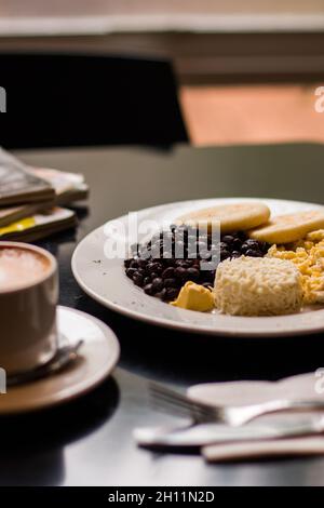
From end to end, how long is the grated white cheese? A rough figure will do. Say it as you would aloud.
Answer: sixty-eight millimetres
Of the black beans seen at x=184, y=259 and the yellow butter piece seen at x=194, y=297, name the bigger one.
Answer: the black beans
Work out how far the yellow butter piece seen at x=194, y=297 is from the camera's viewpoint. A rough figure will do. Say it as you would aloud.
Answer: nine hundred twenty-three millimetres
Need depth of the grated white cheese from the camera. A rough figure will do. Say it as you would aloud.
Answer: nine hundred three millimetres
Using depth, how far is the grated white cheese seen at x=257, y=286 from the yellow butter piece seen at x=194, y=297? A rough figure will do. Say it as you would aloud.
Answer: fifty-three millimetres
